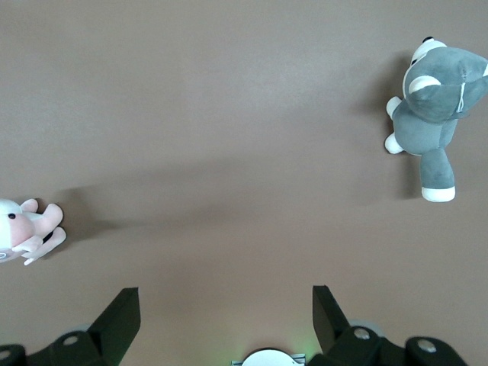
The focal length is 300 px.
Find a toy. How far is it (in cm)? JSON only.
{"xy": [31, 234], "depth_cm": 55.2}
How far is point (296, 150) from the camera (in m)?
0.608
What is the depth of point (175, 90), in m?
0.586
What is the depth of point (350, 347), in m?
0.097
